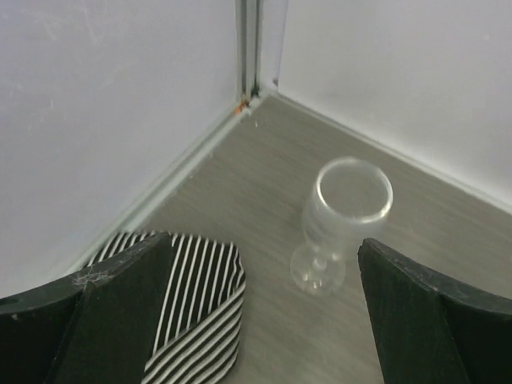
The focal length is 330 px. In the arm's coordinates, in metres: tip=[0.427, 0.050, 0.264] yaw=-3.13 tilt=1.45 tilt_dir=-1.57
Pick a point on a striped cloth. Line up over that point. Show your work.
Striped cloth: at (196, 337)
Where the gripper would land: (248, 342)
Error right in the image ≈ -0.052 m
Error up in the image ≈ -0.001 m
Image right, in the arm's axes = (cos(yaw), sin(yaw)) = (cos(-3.13), sin(-3.13)) = (-1.000, -0.012)
Image up, in the arm's axes = (-sin(yaw), cos(yaw)) = (0.012, -1.000)
Move = error right × image right + error up × image up = -0.052 × (-1.000, -0.012) + (-0.001) × (0.012, -1.000) = (0.052, 0.002) m
New position = tip + move = (0.427, 0.050) + (0.052, 0.002) = (0.479, 0.052) m
Length of the move = √(0.052² + 0.002²) = 0.052 m
Lined up to begin with (within 0.02 m)? 0.052 ≥ 0.02, so no
